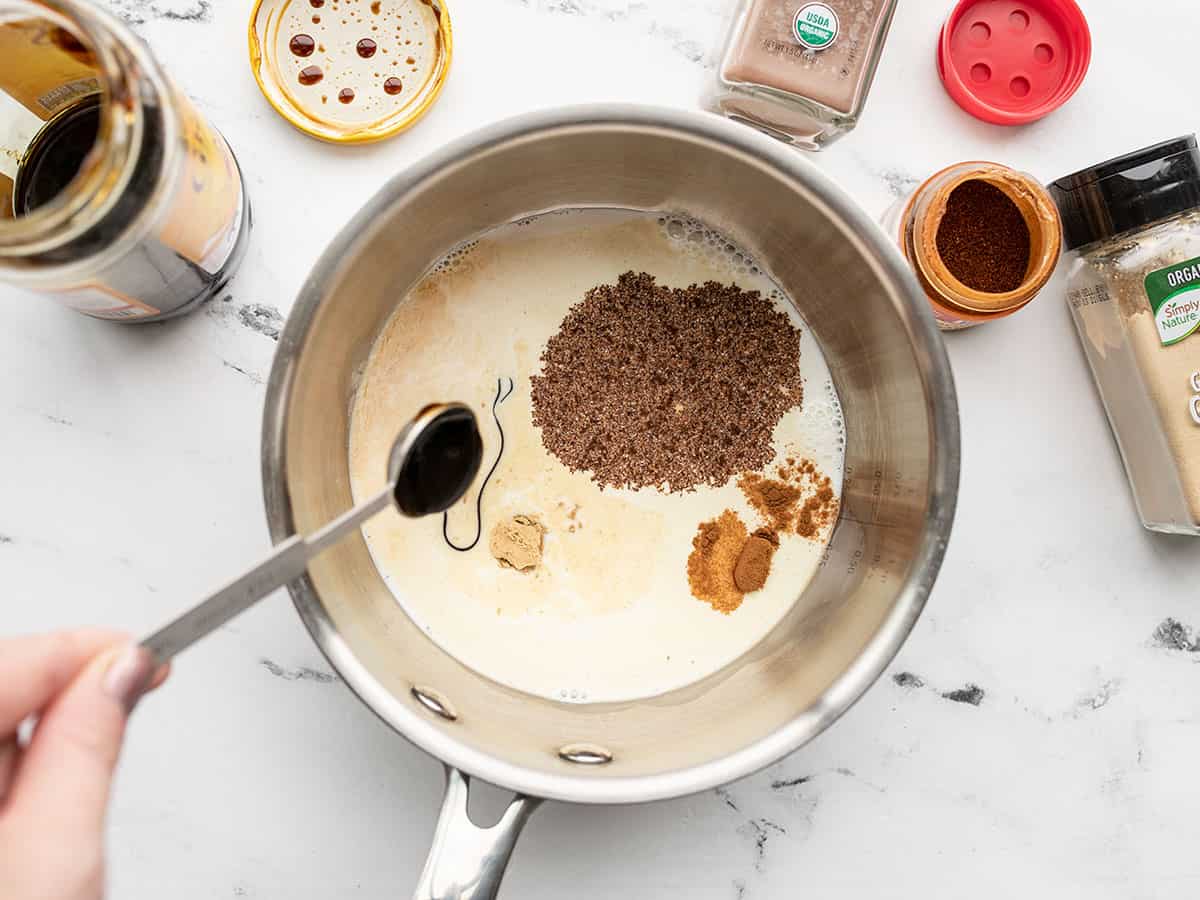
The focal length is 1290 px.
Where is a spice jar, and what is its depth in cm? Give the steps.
Pixel: (978, 241)
Edges: (883, 226), (1060, 251)
Size in the image = √((1060 − 883)² + (251 − 226)²) = 179 px
True size ≈ 5.0 cm
Distance from the camera = focal length × true size ÷ size in the image = 1290 × 5.0 ÷ 179 = 36.0 cm
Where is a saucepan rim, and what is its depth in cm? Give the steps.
Pixel: (924, 550)
Edges: (492, 780), (770, 142)
Size in the image = √((770 − 492)² + (780 − 142)²) = 696 px
True size ≈ 17.6 cm
Distance from the camera = focal length × true size ÷ size in the image = 1290 × 17.6 ÷ 696 = 32.6 cm
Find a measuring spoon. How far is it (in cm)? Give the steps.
Pixel: (408, 487)
Edges: (154, 653), (478, 427)
Size in the image = √((478 − 154)² + (653 − 427)²) = 395 px
True size ≈ 10.0 cm
Distance from the camera = focal length × true size ÷ size in the image = 1290 × 10.0 ÷ 395 = 32.7 cm
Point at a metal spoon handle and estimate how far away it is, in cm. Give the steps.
Pixel: (259, 581)
Edges: (151, 650), (391, 492)
Size in the image = √((391 − 151)² + (650 − 492)²) = 287 px
True size ≈ 6.1 cm
Distance from the camera = focal length × true size ÷ size in the image = 1290 × 6.1 ÷ 287 = 27.4 cm
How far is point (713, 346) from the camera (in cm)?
39.2
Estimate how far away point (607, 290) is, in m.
0.39
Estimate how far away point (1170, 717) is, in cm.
39.8
